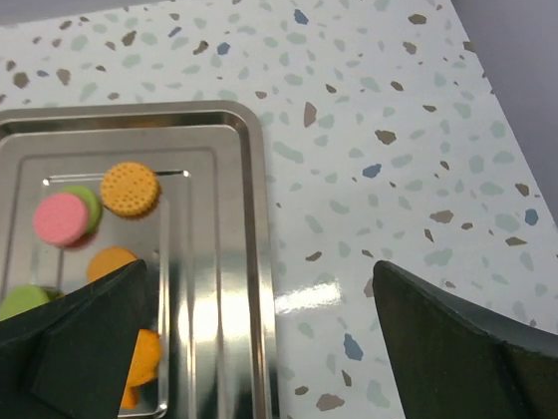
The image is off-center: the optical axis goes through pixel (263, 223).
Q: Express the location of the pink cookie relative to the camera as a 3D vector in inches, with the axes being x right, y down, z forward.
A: [-6.4, -0.2, 12.4]
